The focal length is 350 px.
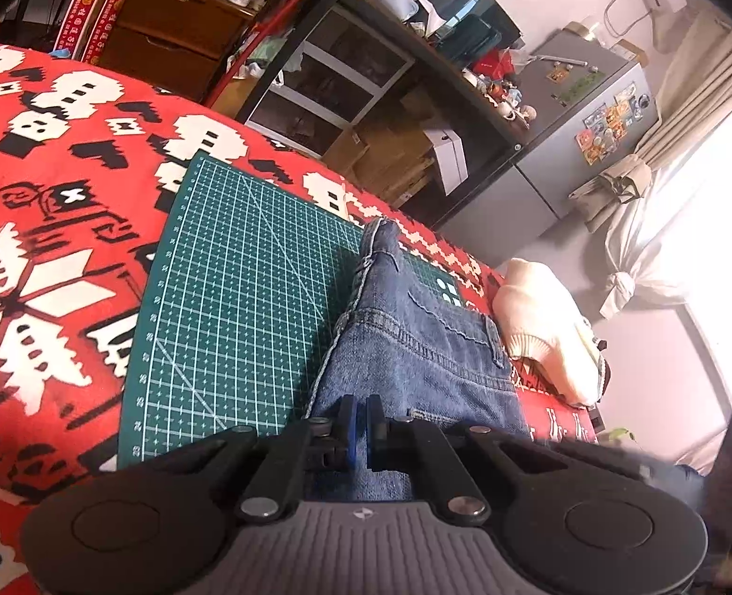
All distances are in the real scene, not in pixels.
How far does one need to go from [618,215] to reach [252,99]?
1.593 m

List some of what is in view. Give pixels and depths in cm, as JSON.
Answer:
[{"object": "green cutting mat", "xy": [241, 300], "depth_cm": 18.1}, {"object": "grey fridge", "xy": [585, 130], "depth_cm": 115.9}, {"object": "cream knitted garment", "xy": [543, 333], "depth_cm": 38.5}]

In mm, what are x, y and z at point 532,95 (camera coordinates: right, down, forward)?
(758, -947, 1287)

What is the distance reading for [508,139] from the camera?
48.61 inches

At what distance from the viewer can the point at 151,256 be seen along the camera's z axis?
15.7 centimetres

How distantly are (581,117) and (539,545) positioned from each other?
5.227ft

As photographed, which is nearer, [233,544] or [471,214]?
[233,544]

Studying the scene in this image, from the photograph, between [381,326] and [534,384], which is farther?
[534,384]

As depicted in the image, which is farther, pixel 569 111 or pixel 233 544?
pixel 569 111

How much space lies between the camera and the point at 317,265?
0.800ft

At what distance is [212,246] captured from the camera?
0.616 ft

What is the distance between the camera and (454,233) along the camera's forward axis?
1.575 meters

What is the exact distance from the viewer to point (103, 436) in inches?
3.78

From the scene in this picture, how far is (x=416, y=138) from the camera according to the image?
130.6 cm

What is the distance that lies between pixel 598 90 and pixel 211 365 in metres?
1.625

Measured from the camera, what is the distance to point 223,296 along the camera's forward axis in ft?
0.570

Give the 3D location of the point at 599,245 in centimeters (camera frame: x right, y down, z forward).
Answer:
(114.9, -27.5, 143.6)

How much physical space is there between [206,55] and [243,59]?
0.149 meters
